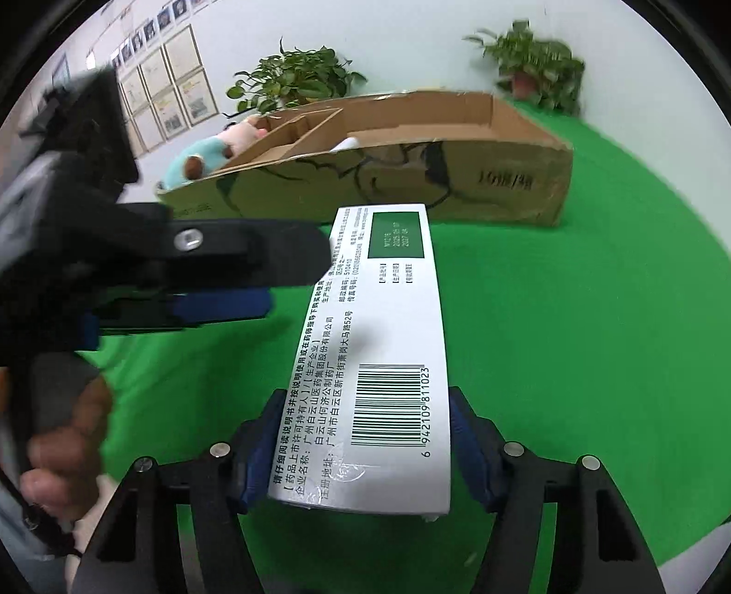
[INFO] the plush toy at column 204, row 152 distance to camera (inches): 9.6
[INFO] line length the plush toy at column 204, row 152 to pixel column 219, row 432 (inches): 10.9
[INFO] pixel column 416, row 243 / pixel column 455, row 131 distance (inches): 14.6
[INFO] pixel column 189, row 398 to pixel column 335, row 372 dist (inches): 4.5
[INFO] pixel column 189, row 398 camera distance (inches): 5.8
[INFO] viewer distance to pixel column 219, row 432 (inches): 5.1
